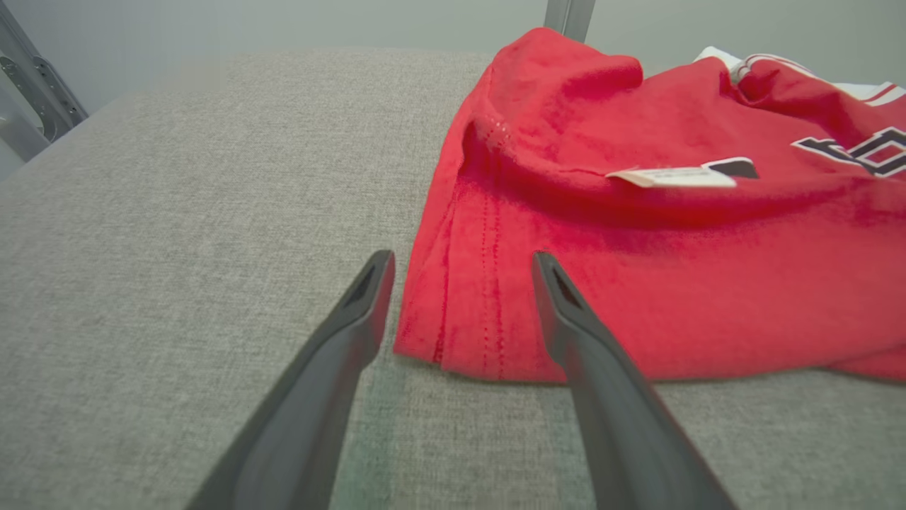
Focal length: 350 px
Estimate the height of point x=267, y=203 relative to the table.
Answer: It's 0.0 cm up.
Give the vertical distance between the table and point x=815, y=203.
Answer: It's 1.5 cm up.
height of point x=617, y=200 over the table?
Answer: Its height is 2.3 cm.
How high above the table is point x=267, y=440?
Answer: Its height is 4.8 cm.
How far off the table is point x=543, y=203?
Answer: It's 1.7 cm up.
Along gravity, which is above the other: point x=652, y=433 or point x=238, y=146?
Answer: It's point x=652, y=433.
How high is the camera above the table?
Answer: It's 11.2 cm up.
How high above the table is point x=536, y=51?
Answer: Its height is 2.9 cm.
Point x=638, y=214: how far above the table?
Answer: It's 1.7 cm up.
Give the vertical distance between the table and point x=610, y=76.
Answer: It's 2.2 cm up.
